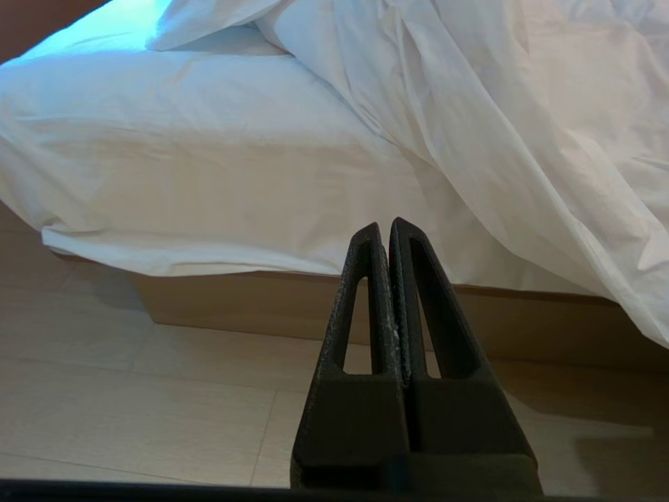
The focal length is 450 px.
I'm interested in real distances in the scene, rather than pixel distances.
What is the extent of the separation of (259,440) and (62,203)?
518mm

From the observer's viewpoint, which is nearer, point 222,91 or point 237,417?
point 222,91

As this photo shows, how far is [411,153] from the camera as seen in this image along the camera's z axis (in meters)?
0.552

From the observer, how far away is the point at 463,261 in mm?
632

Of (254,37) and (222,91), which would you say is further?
(254,37)

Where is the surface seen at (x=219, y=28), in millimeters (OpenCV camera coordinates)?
(-168, -327, 666)

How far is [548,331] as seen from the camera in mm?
801

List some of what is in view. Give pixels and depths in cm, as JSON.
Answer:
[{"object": "hanging duvet", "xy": [562, 140], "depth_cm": 38.9}]

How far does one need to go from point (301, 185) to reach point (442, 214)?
0.194 m

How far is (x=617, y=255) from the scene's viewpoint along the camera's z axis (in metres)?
0.410

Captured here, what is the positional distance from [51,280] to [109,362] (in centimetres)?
32.2

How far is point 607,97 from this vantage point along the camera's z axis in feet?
1.668

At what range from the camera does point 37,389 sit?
925 millimetres

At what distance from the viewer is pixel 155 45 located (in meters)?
0.721

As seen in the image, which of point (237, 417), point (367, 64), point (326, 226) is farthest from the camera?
point (237, 417)

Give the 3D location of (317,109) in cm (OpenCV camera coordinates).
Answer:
(-2.0, -18.1, 58.1)

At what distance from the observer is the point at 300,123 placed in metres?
0.580

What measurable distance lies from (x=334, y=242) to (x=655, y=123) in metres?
0.423
